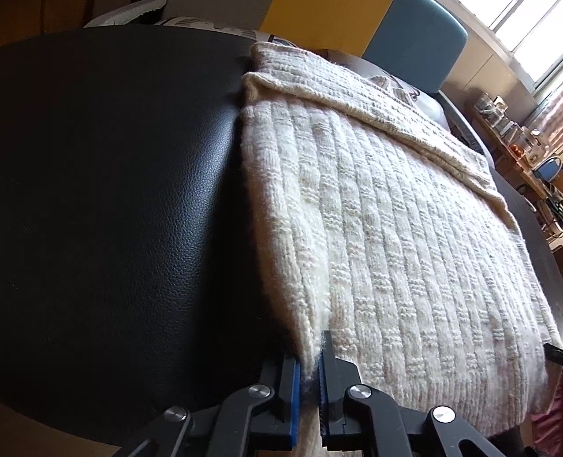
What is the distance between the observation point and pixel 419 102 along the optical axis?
2.563ft

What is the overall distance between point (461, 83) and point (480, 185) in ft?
4.108

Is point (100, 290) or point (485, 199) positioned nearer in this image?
point (100, 290)

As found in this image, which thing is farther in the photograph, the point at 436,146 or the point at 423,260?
the point at 436,146

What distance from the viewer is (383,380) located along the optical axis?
11.5 cm

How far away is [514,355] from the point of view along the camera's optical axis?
156 mm

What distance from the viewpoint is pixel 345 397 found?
0.071 meters

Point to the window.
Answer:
(523, 5)

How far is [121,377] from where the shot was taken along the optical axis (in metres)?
0.094

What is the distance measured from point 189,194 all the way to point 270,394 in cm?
13.0

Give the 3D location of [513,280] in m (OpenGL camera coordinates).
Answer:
(0.283, -0.053, -0.235)

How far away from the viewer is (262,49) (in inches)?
11.37

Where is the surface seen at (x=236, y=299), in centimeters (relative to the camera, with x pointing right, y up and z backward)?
(-2.4, -3.6, -13.5)

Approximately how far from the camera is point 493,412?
12.6cm

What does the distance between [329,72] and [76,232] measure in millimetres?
309

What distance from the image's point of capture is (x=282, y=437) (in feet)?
0.191

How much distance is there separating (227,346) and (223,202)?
3.52 inches

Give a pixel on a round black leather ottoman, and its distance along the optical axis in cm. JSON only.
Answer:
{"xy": [87, 199], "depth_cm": 13.8}

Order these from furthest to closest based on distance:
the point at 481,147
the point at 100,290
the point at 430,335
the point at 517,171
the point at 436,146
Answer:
the point at 517,171 > the point at 481,147 > the point at 436,146 > the point at 430,335 > the point at 100,290
